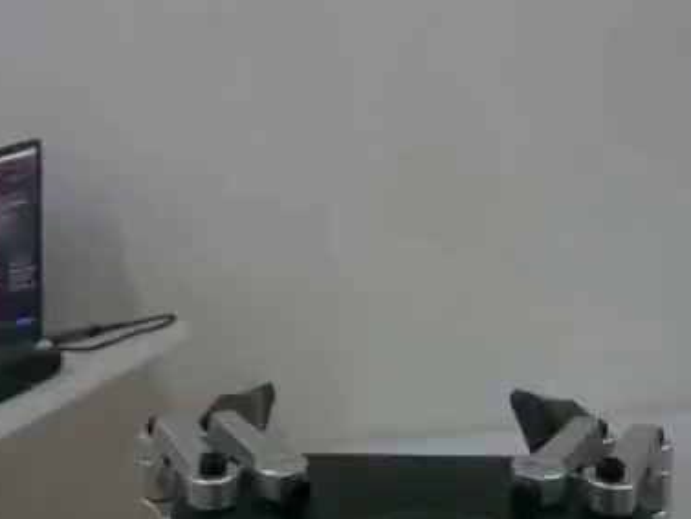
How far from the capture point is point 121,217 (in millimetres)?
833

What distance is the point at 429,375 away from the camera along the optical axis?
0.76 meters

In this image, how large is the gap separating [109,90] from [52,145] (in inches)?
4.60

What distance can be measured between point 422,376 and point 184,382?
330 mm

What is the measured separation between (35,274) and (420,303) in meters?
0.46

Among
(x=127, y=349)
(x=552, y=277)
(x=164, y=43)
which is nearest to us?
(x=127, y=349)

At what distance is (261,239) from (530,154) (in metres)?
0.35

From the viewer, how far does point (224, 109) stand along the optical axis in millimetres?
777

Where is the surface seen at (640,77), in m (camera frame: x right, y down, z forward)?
(0.323, -0.199, 0.645)

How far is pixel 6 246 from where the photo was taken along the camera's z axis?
0.74m

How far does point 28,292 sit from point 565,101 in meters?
0.66

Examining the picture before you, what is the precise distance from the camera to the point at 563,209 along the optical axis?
686 mm

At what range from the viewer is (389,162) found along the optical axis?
0.73 m

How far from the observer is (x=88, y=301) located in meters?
0.86

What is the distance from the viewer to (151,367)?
0.85m

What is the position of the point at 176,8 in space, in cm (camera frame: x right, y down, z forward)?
(-21.7, -32.4, 77.8)

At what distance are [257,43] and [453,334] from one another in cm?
43.7

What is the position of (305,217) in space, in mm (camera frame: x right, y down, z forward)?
(-51, -54, 768)

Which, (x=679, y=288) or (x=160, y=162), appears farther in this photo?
(x=160, y=162)

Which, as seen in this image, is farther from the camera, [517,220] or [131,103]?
[131,103]

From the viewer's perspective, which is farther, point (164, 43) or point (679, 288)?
point (164, 43)

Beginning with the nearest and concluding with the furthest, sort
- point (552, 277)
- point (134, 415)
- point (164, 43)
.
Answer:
point (552, 277) < point (164, 43) < point (134, 415)

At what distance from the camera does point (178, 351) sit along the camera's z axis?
83.7 centimetres
